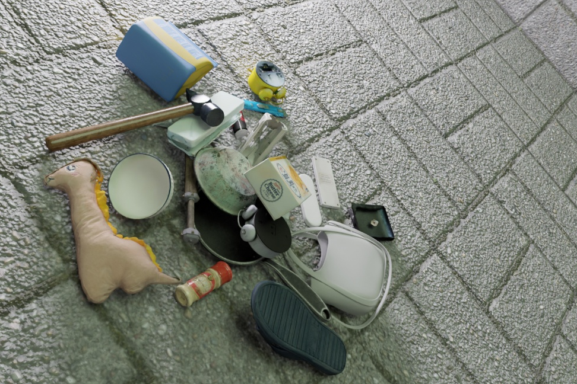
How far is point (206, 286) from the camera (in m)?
0.943
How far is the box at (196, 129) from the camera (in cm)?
112.3
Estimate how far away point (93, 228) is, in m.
0.883
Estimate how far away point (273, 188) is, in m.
1.036
